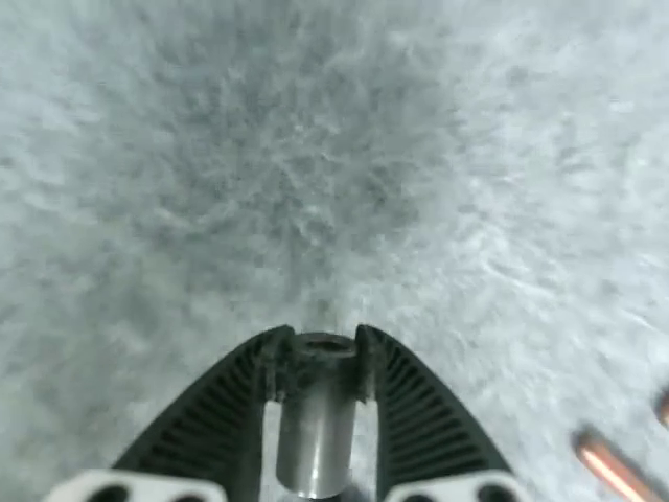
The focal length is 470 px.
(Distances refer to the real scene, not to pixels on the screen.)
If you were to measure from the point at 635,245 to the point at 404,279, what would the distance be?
0.258 feet

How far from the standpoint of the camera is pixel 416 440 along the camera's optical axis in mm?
89

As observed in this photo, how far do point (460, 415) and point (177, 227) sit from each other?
9.5cm

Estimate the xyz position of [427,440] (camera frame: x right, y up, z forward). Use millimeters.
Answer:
(15, -35, 88)

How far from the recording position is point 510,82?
14.6cm

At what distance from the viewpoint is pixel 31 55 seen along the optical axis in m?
0.130

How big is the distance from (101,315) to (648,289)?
0.573 ft

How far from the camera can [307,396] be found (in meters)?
0.114

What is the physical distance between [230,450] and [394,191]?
0.088m

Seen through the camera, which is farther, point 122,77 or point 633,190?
point 633,190

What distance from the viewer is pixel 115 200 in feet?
0.448

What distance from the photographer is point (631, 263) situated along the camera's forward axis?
0.157 metres

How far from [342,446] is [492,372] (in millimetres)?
62

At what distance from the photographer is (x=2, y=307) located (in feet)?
0.446

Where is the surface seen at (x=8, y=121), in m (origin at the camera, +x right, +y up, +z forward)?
(-0.094, 0.036, 0.131)

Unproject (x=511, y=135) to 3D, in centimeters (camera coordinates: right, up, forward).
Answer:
(5.1, 3.6, 14.8)

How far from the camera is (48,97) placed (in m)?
0.132

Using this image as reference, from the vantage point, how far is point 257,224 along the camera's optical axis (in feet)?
0.465

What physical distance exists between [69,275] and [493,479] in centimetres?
12.4
